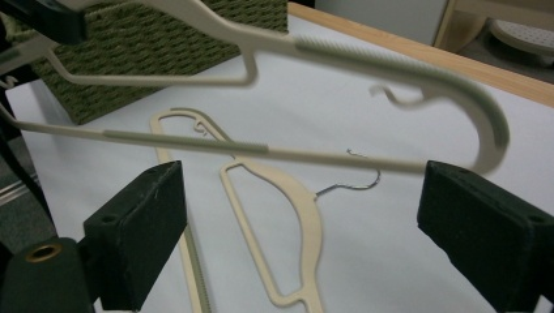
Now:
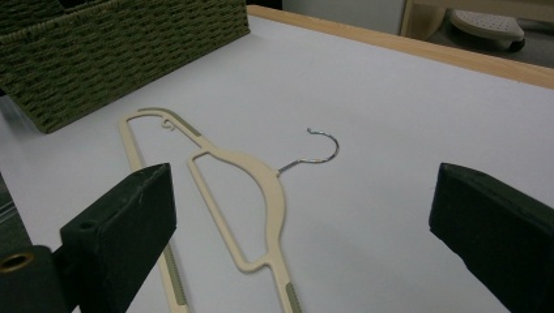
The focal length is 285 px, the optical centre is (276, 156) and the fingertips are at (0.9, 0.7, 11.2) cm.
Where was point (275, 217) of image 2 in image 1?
[311, 246]
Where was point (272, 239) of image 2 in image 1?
[308, 271]
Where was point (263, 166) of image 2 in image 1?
[299, 186]
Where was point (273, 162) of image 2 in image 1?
[311, 183]
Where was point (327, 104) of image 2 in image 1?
[368, 124]
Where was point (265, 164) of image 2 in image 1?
[302, 185]
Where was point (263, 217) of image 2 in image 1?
[298, 244]
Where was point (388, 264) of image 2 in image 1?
out of view
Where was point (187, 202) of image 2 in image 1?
[218, 217]
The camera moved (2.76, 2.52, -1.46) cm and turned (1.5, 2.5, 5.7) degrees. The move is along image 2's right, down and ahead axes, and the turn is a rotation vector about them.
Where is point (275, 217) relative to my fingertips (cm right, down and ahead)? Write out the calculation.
In image 1: (311, 246)
Lens distortion: small
Corrected for the turn = (311, 246) rotated by (-1.5, -2.5, -5.7) degrees = (308, 250)
Disparity in x = 308 - 275 = 33 px
Pixels from centre = 308 - 276 = 32 px
Depth = (focal length * move right - pixels from centre * move ahead) / disparity = (285 * 2.76 - 32 * (-1.46)) / 33 = (786.6 - (-46.72)) / 33 = 833.32 / 33 = 25.3 cm
Right of the camera = (x - centre x) * depth / focal length = (275 - 276) * 25.3 / 285 = -0.1 cm
Down from the camera = (y - centre y) * depth / focal length = (217 - 156) * 25.3 / 285 = 5.4 cm
From the fingertips = (right, down, depth) - fingertips = (-0.1, 5.4, 25.3) - (0.9, 0.7, 11.2) = (-1.0, 4.7, 14.1) cm
Between the fingers? no
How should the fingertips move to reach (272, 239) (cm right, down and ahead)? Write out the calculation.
In image 1: (308, 271)
Lens distortion: small
Corrected for the turn = (308, 271) rotated by (-1.5, -2.5, -5.7) degrees = (307, 276)
Disparity in y = 276 - 239 = 37 px
Pixels from centre = 276 - 156 = 120 px
Depth = (focal length * move down - pixels from centre * move ahead) / disparity = (285 * 2.52 - 120 * (-1.46)) / 37 = (718.2 - (-175.2)) / 37 = 893.4 / 37 = 24.1 cm
Right of the camera = (x - centre x) * depth / focal length = (272 - 276) * 24.1 / 285 = -0.3 cm
Down from the camera = (y - centre y) * depth / focal length = (239 - 156) * 24.1 / 285 = 7.0 cm
From the fingertips = (right, down, depth) - fingertips = (-0.3, 7.0, 24.1) - (0.9, 0.7, 11.2) = (-1.2, 6.3, 12.9) cm
Between the fingers? no
